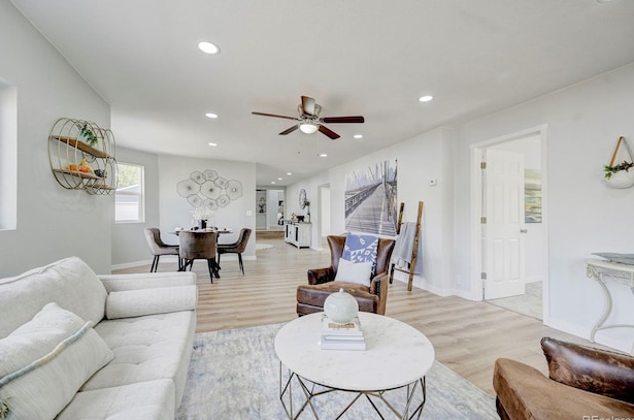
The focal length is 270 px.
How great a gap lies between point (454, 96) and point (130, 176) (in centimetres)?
610

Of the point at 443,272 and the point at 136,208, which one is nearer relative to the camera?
the point at 443,272

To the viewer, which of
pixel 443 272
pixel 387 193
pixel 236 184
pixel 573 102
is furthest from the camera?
pixel 236 184

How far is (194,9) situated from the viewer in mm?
1676

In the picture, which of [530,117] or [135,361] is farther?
[530,117]

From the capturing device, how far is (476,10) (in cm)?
165

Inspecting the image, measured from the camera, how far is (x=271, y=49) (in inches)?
81.4

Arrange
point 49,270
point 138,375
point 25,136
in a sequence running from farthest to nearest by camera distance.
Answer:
point 25,136, point 49,270, point 138,375

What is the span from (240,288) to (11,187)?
289cm

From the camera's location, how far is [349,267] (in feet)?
9.16

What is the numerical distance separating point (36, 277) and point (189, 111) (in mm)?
2542

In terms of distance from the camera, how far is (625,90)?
2.29 metres

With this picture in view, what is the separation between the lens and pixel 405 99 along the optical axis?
294 cm

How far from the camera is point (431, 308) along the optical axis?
3325 millimetres

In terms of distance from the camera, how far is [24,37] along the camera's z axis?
1789 millimetres

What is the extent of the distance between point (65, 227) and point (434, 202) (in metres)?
4.22

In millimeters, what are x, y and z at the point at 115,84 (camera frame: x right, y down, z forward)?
(-1980, -1240, 2694)

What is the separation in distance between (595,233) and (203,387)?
350 cm

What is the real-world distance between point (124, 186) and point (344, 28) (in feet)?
18.8

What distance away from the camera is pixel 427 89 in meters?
2.69

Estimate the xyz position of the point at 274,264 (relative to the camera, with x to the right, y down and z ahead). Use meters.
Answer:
(-0.95, 1.24, 6.14)

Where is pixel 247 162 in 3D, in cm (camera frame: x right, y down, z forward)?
(-169, -117, 668)

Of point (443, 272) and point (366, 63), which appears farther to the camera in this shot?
point (443, 272)
